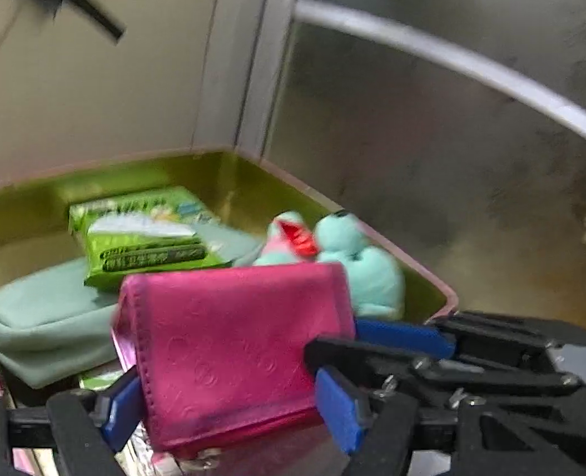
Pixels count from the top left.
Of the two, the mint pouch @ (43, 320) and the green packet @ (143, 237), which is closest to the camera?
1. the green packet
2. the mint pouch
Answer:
2. the mint pouch
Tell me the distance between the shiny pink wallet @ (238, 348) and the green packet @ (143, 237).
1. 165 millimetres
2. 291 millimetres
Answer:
1. 165 millimetres
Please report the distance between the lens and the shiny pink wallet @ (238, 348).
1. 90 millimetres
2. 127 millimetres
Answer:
2. 127 millimetres
